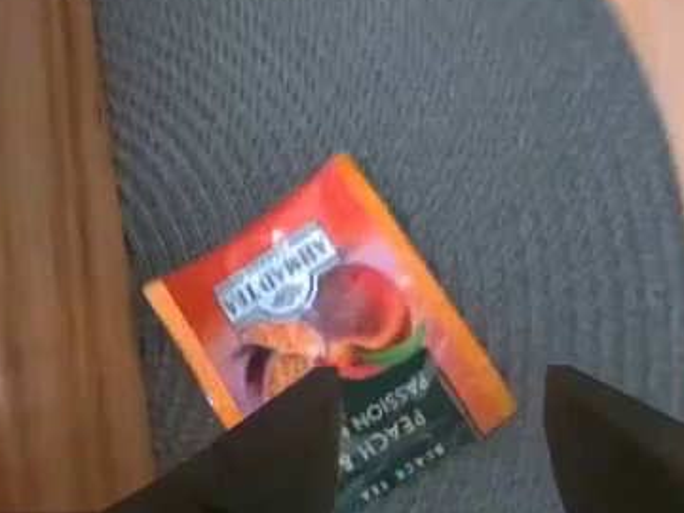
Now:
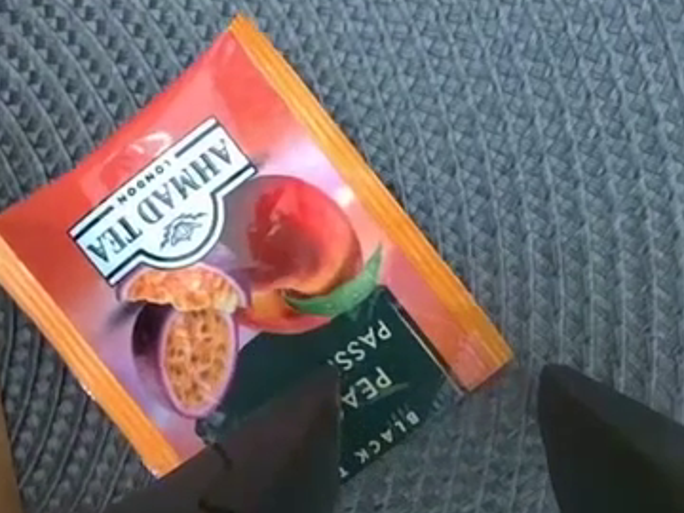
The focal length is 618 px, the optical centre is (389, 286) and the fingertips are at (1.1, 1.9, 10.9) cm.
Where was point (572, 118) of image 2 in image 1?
[570, 217]
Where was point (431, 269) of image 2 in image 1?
[459, 336]
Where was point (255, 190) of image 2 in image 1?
[340, 273]
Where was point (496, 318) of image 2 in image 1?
[505, 376]
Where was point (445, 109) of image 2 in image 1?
[474, 207]
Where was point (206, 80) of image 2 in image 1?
[313, 195]
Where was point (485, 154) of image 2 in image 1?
[502, 242]
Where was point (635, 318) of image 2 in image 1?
[613, 371]
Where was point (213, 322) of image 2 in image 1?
[301, 363]
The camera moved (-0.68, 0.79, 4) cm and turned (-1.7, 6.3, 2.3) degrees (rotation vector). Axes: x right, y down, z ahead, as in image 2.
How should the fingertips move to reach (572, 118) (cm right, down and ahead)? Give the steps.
In image 1: (570, 217)
Lens distortion: small
Corrected for the turn = (570, 217) rotated by (1.7, -6.3, -2.3) degrees = (496, 195)
Parallax in y = 195 - 118 = 77 px
Pixels from centre = 195 - 286 = -91 px
Depth = (focal length * move down - pixels from centre * move ahead) / parallax = (618 * 0.79 - (-91) * 4) / 77 = (488.22 - (-364)) / 77 = 852.22 / 77 = 11.1 cm
Right of the camera = (x - centre x) * depth / focal length = (572 - 389) * 11.1 / 618 = 3.3 cm
Down from the camera = (y - centre y) * depth / focal length = (118 - 286) * 11.1 / 618 = -3.0 cm
Offset = (right, down, depth) - fingertips = (3.3, -3.0, 11.1) - (1.1, 1.9, 10.9) = (2.2, -4.9, 0.2) cm
If I closed now, would that point be between the fingertips? no
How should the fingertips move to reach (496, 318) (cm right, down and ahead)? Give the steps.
In image 1: (505, 376)
Lens distortion: small
Corrected for the turn = (505, 376) rotated by (1.7, -6.3, -2.3) degrees = (439, 353)
Parallax in x = 439 - 496 = -57 px
Pixels from centre = 439 - 389 = 50 px
Depth = (focal length * move right - pixels from centre * move ahead) / parallax = (618 * (-0.68) - 50 * 4) / (-57) = (-420.24 - 200) / (-57) = -620.24 / (-57) = 10.9 cm
Right of the camera = (x - centre x) * depth / focal length = (496 - 389) * 10.9 / 618 = 1.9 cm
Down from the camera = (y - centre y) * depth / focal length = (318 - 286) * 10.9 / 618 = 0.6 cm
Offset = (right, down, depth) - fingertips = (1.9, 0.6, 10.9) - (1.1, 1.9, 10.9) = (0.8, -1.3, 0.0) cm
If I closed now, would that point be between the fingertips? maybe
